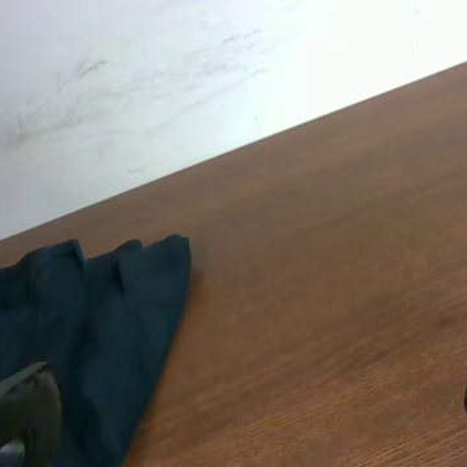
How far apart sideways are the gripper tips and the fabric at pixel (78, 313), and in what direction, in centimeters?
14.6 cm left
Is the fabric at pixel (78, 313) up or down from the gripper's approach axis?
down
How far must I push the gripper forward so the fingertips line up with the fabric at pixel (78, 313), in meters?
0.195 m
